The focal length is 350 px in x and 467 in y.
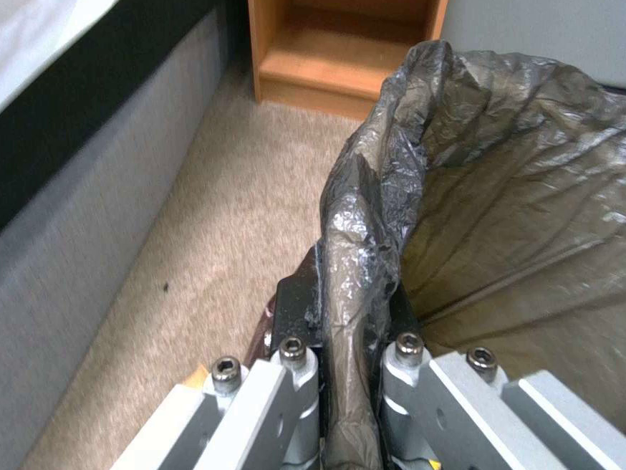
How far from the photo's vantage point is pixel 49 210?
1.405 feet

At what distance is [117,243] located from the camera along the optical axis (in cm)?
55.5

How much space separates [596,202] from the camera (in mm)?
202

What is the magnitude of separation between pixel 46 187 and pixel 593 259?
1.833 ft

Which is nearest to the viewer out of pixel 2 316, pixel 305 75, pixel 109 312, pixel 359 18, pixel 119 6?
pixel 2 316

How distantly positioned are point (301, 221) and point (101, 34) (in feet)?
1.267

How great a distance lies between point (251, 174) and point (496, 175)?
58.9 centimetres

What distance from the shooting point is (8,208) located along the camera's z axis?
0.388m

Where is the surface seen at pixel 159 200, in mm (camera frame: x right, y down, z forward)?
(-296, -50, 664)

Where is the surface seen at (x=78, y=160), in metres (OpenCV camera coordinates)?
(-0.324, -0.078, 0.472)

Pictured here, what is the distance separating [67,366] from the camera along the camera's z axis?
1.592 ft

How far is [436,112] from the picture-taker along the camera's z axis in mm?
177

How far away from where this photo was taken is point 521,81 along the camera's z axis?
18.4cm

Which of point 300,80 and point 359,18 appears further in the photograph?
point 359,18

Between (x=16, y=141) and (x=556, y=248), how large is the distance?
0.515 metres

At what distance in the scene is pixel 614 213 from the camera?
0.199 metres

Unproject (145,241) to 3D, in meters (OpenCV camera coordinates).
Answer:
(-0.311, 0.008, 0.637)

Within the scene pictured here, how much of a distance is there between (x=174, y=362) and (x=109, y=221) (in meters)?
0.192

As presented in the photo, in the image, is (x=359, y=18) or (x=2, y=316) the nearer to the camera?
(x=2, y=316)

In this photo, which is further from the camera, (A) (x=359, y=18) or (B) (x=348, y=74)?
(A) (x=359, y=18)

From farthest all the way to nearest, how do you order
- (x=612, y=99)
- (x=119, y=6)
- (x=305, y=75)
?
(x=305, y=75) > (x=119, y=6) > (x=612, y=99)

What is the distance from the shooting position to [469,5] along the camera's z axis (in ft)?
3.007

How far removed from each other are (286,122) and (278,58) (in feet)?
0.428
